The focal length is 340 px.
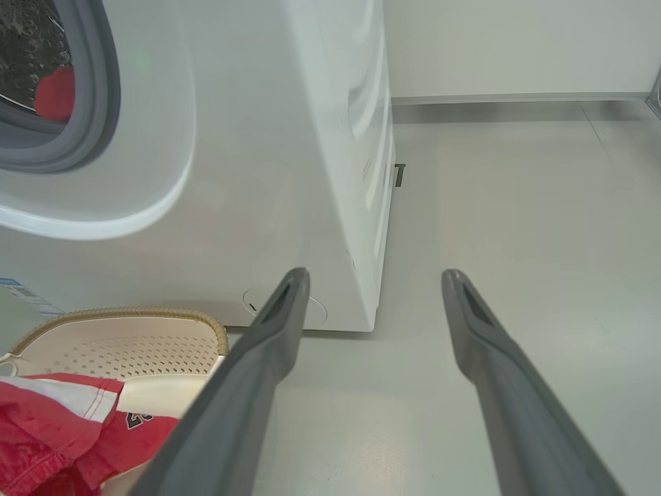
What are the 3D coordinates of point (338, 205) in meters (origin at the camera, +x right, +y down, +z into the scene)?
(0.007, -0.036, 0.286)

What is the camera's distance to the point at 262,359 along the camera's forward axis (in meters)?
0.073

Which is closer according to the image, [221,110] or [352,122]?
[221,110]

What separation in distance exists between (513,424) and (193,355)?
45.2 centimetres

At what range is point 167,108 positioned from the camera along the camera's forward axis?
0.260 metres

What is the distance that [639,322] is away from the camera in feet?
1.336

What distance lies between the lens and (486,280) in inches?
19.71

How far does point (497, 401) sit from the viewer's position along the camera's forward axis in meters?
0.065

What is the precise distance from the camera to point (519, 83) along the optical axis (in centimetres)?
69.1

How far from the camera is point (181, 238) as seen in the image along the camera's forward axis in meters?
0.352

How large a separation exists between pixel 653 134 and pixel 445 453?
0.793m

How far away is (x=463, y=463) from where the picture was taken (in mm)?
350

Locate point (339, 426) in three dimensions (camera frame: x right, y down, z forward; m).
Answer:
(0.011, 0.213, 0.404)

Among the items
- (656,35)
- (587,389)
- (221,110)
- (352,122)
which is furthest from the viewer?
(656,35)

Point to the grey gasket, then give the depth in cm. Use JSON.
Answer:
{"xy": [97, 103], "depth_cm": 26.6}

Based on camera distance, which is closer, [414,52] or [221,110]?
[221,110]

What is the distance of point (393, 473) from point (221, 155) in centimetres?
36.2

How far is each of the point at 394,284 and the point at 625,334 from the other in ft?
1.030
